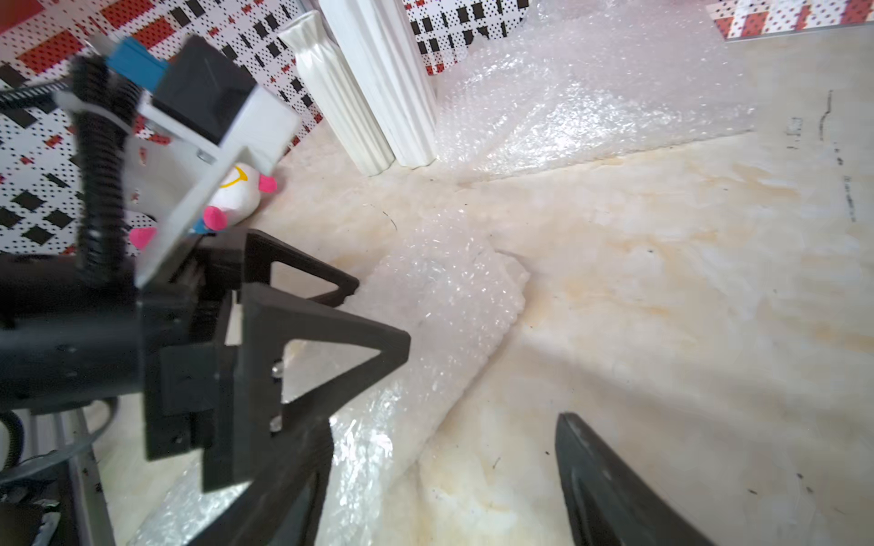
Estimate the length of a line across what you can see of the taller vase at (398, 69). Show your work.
True size ≈ 7.5 cm
Edge pixels: (360, 88), (420, 59)
Size in the image = sqrt((420 - 360)^2 + (88 - 59)^2) = 67 px
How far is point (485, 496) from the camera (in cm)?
19.2
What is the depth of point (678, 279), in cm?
22.4
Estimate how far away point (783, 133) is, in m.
0.260
